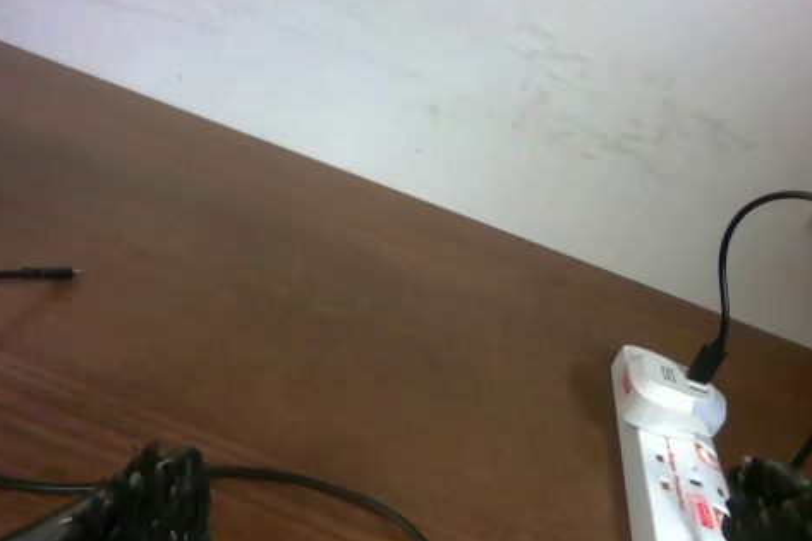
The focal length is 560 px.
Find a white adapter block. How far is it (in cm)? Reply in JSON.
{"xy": [668, 406], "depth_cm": 35.9}
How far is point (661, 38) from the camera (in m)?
0.524
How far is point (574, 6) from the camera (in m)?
0.520
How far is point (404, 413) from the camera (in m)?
0.344
